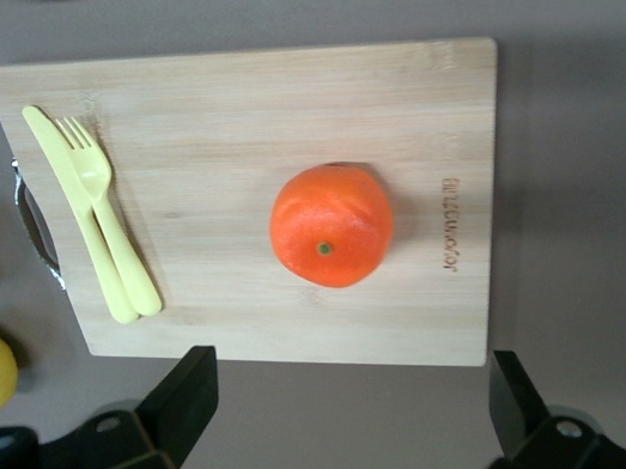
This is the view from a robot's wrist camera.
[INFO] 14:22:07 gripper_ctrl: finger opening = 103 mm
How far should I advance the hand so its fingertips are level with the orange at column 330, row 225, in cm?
9.8
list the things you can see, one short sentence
A wooden board, an orange fruit, a yellow knife and fork, part of a yellow round object, part of a shiny metal object and black gripper fingers.
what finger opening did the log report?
103 mm
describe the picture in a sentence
A wooden board on a grey surface holds an orange fruit and a pale yellow knife and fork, with black gripper fingers at the bottom of the frame.
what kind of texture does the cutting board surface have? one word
Woodgrain
